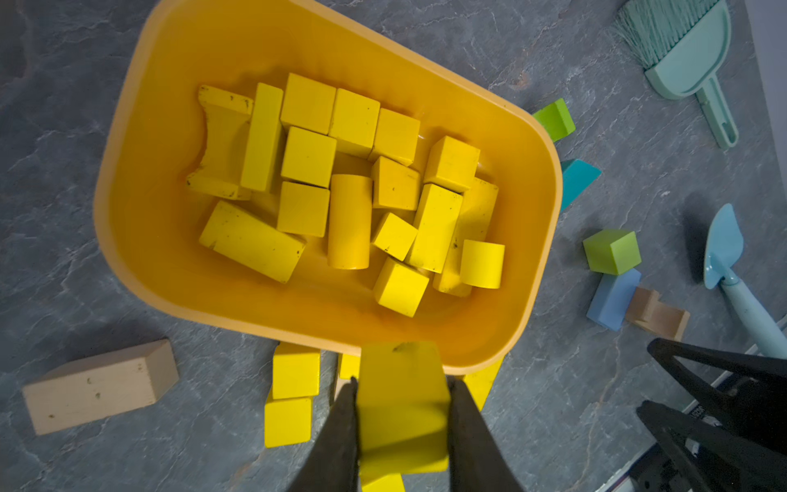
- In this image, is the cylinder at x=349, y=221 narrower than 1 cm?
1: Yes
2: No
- 2
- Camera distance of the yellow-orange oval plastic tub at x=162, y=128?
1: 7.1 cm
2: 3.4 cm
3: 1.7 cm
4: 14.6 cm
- 4
